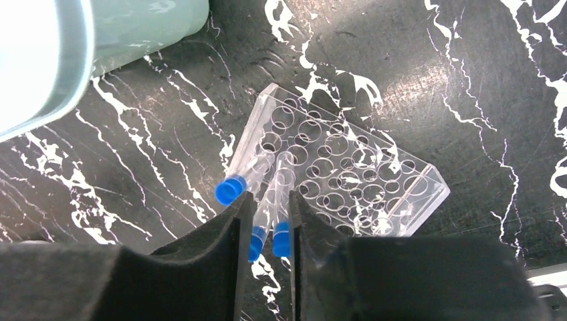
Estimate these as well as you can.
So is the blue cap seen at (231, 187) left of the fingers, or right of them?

left

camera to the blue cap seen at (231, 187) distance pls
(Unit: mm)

about 148 millimetres

